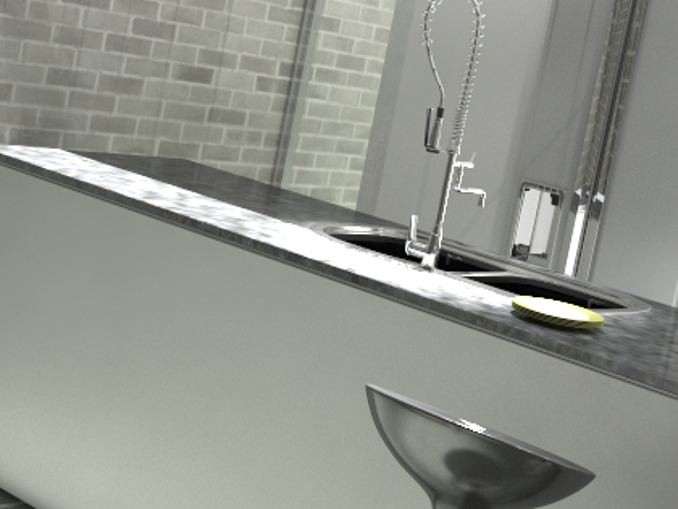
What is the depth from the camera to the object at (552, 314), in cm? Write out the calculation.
Opposite edges: (511, 305), (603, 323)
Real span parallel to the image plane ≈ 21.7 cm
Span in the image = √((603 − 511)² + (323 − 305)²) = 94 px
Focal length ≈ 1430 px
Depth = focal length × real span ÷ span in the image = 1430 × 21.7 ÷ 94 = 330.1 cm
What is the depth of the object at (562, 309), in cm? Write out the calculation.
Opposite edges: (511, 302), (603, 322)
Real span parallel to the image plane ≈ 21.9 cm
Span in the image = √((603 − 511)² + (322 − 302)²) = 94 px
Depth = focal length × real span ÷ span in the image = 1430 × 21.9 ÷ 94 = 333.2 cm
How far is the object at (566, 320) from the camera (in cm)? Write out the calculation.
Opposite edges: (511, 305), (603, 323)
Real span parallel to the image plane ≈ 21.6 cm
Span in the image = √((603 − 511)² + (323 − 305)²) = 94 px
Depth = focal length × real span ÷ span in the image = 1430 × 21.6 ÷ 94 = 328.6 cm
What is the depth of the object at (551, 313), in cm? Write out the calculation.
Opposite edges: (511, 302), (603, 322)
Real span parallel to the image plane ≈ 21.9 cm
Span in the image = √((603 − 511)² + (322 − 302)²) = 94 px
Depth = focal length × real span ÷ span in the image = 1430 × 21.9 ÷ 94 = 333.2 cm
